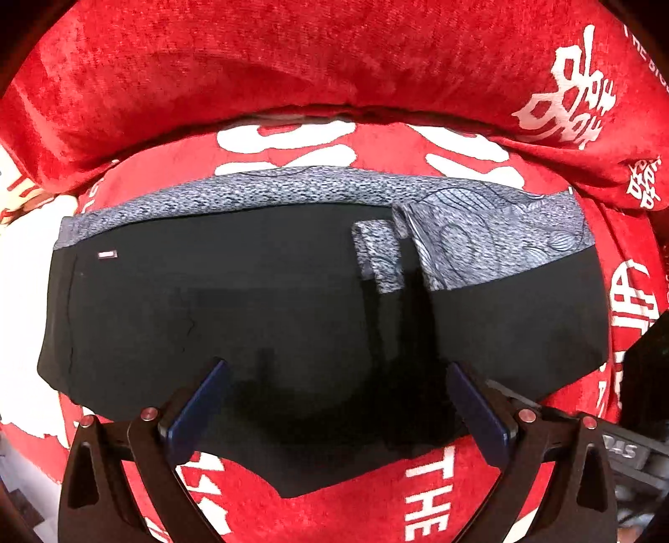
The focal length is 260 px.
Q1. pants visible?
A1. yes

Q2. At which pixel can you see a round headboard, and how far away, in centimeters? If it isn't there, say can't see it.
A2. can't see it

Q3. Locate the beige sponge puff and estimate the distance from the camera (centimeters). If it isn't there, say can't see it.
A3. can't see it

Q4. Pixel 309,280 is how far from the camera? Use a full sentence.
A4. From the lens, pixel 309,280 is about 15.9 centimeters away.

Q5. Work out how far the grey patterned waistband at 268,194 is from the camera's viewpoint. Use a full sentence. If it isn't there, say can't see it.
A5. The camera sees the grey patterned waistband at 268,194 at a depth of 16.9 centimeters.

